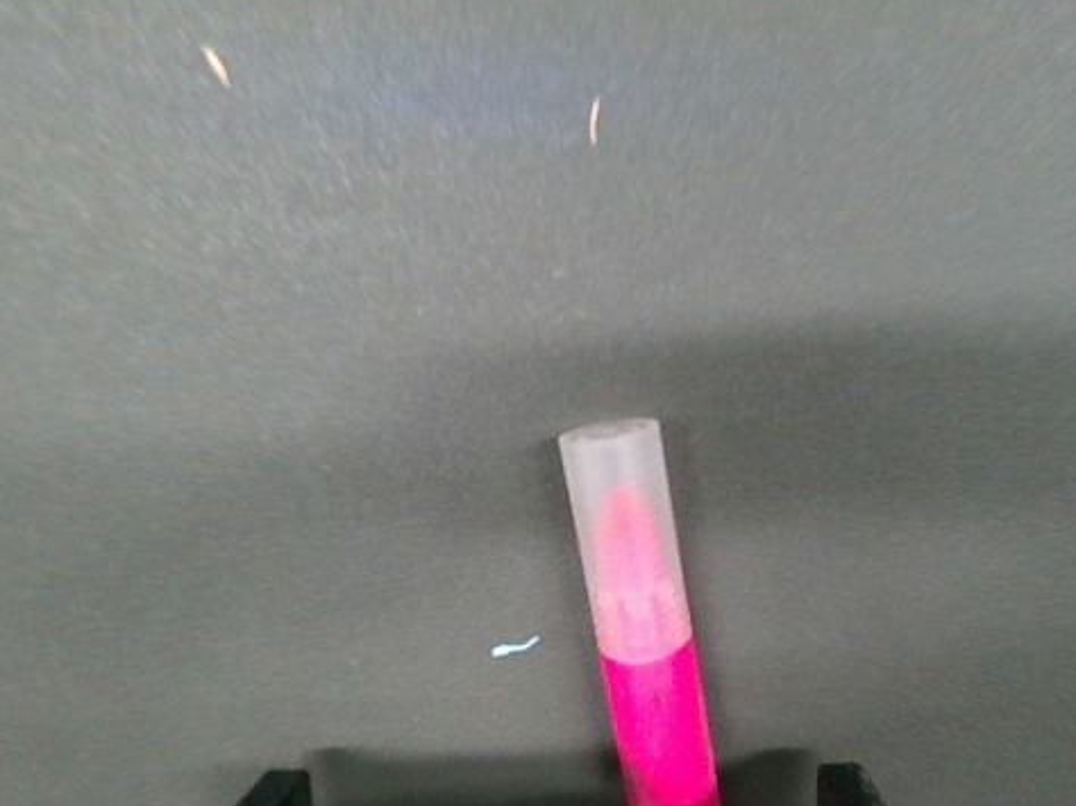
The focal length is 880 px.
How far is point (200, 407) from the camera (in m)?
0.14
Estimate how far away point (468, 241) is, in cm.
13.1
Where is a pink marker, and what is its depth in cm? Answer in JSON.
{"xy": [614, 471], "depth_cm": 13.4}
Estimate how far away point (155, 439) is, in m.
0.14
